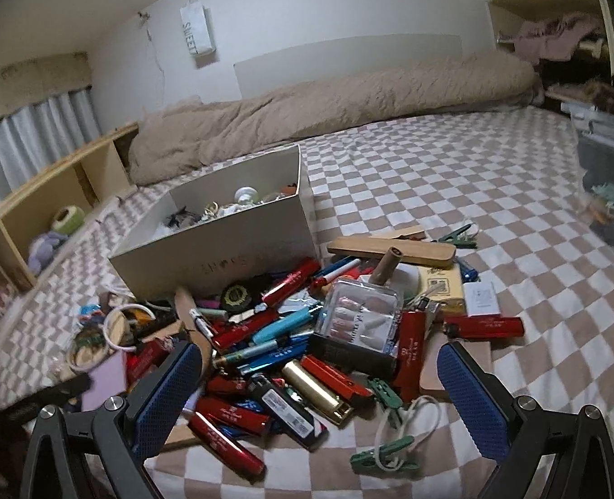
**What distance is the beige duvet at [341, 105] from the camera at? A rough figure will do. Spell it out.**
Ninety-five centimetres

**Now find how far the white cardboard box at [227, 250] is from the beige duvet at [341, 105]. A rough figure will do. Spell it out.**
Eighty-four centimetres

**For this image, determine the depth of the white cardboard box at [227, 250]. A rough figure will do. Spell it out.**
Thirty-four centimetres

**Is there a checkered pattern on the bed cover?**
Yes, there is

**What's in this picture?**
A pile of small items, many of them red or blue, lies in front of an open box on a checked bed, with gripper fingers at the bottom edge.

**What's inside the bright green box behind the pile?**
The box behind the pile is white or pale grey, not green, and it holds some small odds and ends.

**The point at [318, 390] is it farther from camera than the point at [426, 252]?**
No

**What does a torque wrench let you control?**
How tightly a fastener is turned

